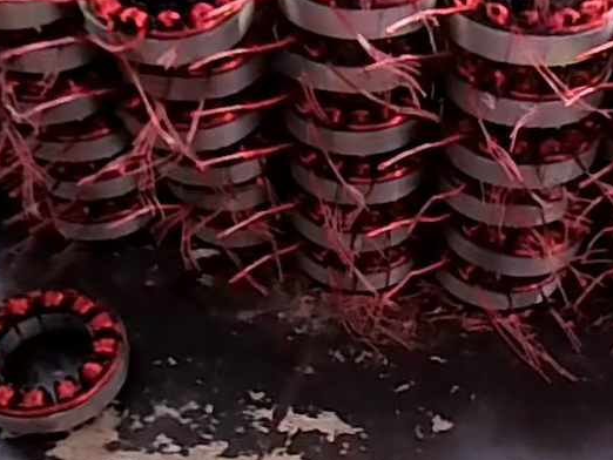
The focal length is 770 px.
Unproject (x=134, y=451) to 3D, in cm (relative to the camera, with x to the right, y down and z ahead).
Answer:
(-9.5, 12.3, 42.1)

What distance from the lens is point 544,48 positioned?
0.370m

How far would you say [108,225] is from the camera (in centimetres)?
51.3

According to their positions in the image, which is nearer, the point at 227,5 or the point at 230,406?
the point at 227,5

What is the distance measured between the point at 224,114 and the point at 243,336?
13.6cm

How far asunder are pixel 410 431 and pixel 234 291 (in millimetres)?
152

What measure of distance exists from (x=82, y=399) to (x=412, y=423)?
184mm

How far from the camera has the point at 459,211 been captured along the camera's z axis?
0.448m

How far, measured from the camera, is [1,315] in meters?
0.453

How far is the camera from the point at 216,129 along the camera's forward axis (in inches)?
17.87

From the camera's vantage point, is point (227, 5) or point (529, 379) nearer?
point (227, 5)

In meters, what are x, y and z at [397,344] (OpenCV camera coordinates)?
(0.057, 0.071, 0.465)

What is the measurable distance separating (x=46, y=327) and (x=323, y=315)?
168 millimetres

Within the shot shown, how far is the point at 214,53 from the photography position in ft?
1.318

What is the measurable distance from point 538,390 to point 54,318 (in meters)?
0.290

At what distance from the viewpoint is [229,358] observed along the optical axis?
467 mm

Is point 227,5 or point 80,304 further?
point 80,304

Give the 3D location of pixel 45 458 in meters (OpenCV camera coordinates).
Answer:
(-0.143, 0.126, 0.420)

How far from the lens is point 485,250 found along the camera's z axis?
0.445 m

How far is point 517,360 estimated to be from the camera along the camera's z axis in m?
0.450

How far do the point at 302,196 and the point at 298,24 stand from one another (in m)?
0.108
